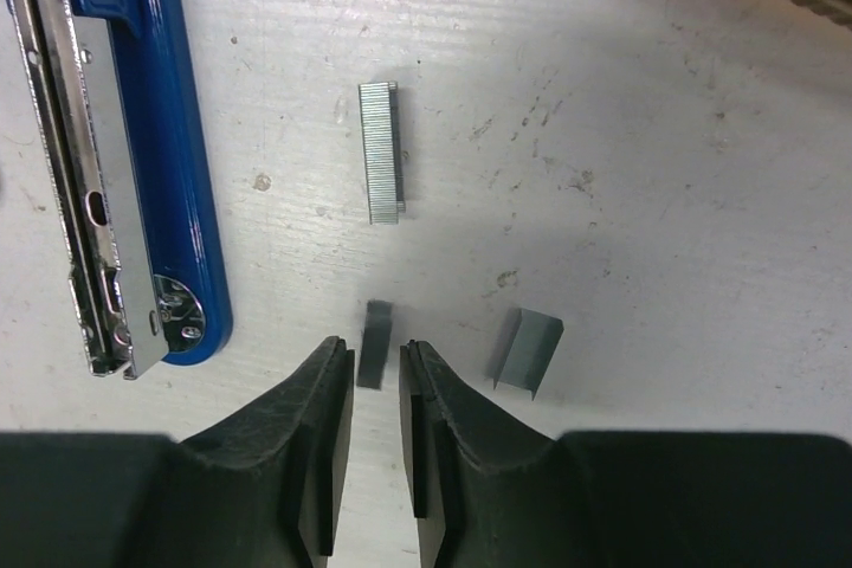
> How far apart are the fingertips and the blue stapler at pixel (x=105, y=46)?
around 0.103 m
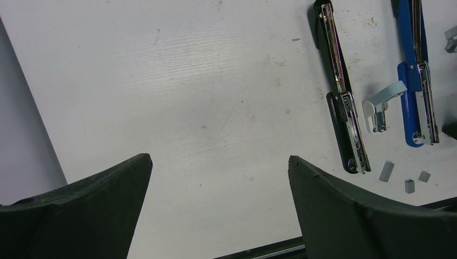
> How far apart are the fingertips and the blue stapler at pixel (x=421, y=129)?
around 0.413 m
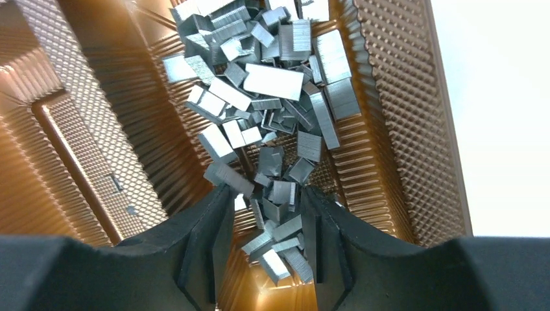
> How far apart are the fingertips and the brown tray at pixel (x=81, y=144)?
around 0.119 m
